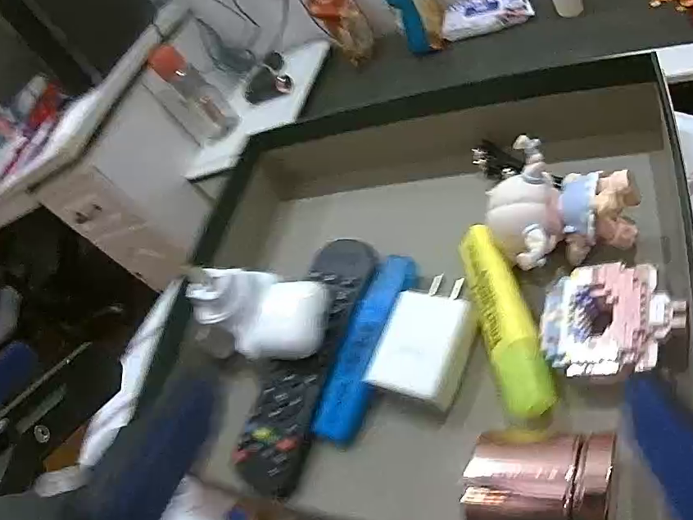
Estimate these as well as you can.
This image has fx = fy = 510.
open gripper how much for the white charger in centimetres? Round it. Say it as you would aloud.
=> Four centimetres.
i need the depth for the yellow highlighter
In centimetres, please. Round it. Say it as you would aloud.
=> Twenty centimetres.
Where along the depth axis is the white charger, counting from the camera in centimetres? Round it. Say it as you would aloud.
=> Twenty-three centimetres.
